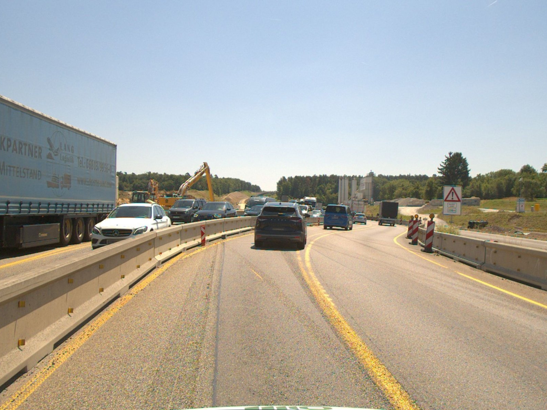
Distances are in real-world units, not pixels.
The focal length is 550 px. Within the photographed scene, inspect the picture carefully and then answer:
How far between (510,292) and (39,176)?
1294 cm

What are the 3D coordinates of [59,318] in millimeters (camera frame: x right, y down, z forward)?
(-2318, 1174, 5919)

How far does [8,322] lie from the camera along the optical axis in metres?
4.64

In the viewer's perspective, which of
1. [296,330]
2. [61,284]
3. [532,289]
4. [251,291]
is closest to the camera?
[61,284]

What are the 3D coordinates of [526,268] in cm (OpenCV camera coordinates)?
(597, 142, 1320)

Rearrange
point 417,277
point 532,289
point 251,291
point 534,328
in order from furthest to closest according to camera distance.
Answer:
point 417,277, point 532,289, point 251,291, point 534,328

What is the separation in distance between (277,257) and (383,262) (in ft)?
10.2

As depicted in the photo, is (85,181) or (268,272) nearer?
(268,272)

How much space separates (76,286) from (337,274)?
7058mm

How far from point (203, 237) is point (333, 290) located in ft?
34.3

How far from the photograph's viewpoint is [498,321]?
7.93m

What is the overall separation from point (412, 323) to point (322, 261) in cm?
826

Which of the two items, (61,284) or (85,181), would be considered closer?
(61,284)

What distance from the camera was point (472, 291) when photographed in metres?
11.1

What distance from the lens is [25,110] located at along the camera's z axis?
15201 millimetres

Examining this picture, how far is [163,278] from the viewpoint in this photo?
11.1m

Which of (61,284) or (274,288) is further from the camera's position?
(274,288)

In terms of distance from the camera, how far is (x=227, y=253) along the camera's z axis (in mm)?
16695

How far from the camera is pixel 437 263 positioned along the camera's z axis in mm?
16672

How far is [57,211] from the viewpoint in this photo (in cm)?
1763

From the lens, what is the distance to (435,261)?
17447 mm

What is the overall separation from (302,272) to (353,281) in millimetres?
1454

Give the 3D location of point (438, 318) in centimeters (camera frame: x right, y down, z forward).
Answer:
(231, 152, 779)
